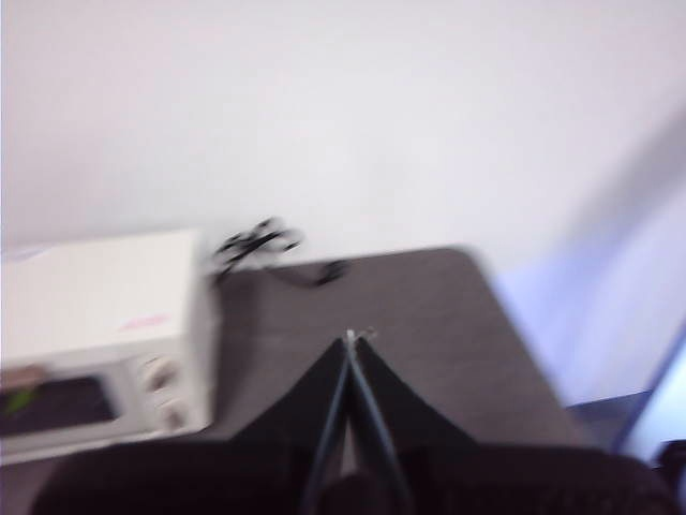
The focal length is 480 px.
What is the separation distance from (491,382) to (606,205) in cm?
55.3

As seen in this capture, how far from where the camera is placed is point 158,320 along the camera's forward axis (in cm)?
54.7

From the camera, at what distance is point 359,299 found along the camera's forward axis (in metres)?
0.887

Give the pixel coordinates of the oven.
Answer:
(102, 343)

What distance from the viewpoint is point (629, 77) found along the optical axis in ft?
2.862

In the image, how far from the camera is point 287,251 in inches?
37.12

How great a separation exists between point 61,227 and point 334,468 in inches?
34.29

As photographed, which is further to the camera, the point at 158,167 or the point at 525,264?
the point at 525,264

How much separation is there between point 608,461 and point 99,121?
2.719 ft

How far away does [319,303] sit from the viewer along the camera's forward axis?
0.878 m

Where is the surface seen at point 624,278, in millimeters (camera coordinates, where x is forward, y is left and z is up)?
(1235, -693, -57)

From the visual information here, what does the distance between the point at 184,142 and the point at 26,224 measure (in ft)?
1.001

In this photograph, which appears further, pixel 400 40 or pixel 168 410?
pixel 400 40

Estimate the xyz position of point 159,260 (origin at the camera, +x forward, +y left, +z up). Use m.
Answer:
(0.634, 0.252, -0.005)

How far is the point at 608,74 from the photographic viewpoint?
860 millimetres

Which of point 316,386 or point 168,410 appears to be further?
point 168,410

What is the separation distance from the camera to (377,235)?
96.7cm

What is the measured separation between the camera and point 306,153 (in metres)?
0.833
